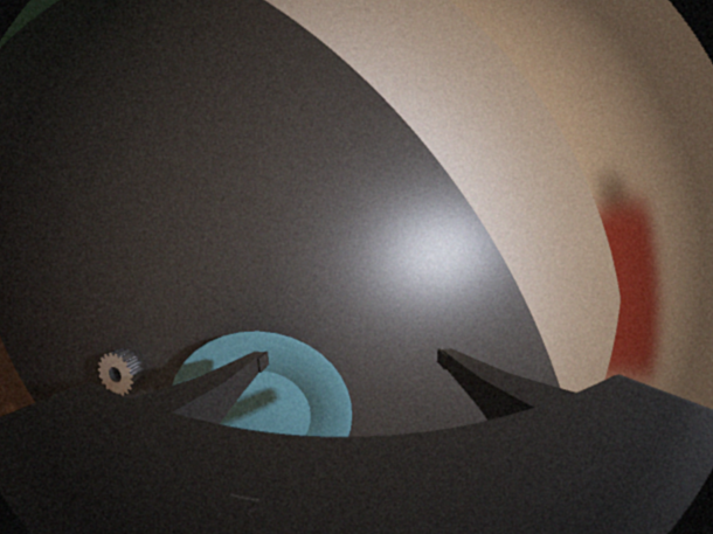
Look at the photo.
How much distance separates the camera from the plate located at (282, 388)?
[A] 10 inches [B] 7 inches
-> [B] 7 inches
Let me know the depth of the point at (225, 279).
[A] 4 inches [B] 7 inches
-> [B] 7 inches
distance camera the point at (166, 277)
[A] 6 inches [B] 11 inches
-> [A] 6 inches
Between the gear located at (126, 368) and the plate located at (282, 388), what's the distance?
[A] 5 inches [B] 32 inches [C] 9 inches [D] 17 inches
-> [A] 5 inches
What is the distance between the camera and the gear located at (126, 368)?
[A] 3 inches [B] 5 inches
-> [B] 5 inches
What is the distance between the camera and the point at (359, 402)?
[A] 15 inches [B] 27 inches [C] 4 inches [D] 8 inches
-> [D] 8 inches
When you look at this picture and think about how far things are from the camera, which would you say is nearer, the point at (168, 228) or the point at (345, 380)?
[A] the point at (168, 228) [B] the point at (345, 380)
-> [A] the point at (168, 228)
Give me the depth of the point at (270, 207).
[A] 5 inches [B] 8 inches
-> [B] 8 inches
